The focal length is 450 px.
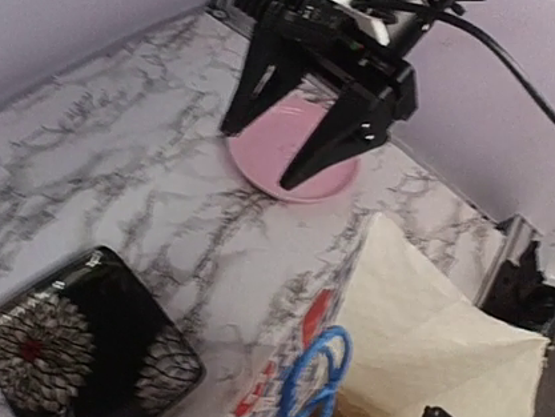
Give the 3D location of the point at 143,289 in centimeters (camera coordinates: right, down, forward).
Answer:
(-14.6, 8.9, 47.1)

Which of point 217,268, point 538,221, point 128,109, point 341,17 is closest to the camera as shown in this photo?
point 341,17

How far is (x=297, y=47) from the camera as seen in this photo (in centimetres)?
28.1

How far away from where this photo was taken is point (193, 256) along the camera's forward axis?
1.754 ft

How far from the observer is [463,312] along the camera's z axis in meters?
0.271

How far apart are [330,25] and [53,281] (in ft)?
1.326

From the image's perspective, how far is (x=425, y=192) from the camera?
27.45 inches

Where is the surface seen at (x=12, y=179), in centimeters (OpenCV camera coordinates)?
(-35.0, -3.9, 52.3)

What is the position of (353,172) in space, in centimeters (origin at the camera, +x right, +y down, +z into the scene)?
(11.2, -5.3, 65.6)

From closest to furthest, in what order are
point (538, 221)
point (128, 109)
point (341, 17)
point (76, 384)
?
1. point (341, 17)
2. point (76, 384)
3. point (128, 109)
4. point (538, 221)

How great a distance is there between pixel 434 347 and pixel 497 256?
420 millimetres

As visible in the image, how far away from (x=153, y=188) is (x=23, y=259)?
19.2 cm

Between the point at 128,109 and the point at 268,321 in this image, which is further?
the point at 128,109

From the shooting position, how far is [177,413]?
0.428 m

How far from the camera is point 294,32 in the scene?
0.195 meters

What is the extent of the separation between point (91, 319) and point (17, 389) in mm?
113

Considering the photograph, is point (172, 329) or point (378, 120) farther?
point (172, 329)

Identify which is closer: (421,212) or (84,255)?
(84,255)

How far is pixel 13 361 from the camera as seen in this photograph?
394 millimetres

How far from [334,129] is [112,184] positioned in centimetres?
39.7

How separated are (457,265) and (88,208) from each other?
523mm

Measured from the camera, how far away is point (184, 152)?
619mm

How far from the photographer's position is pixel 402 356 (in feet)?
1.150
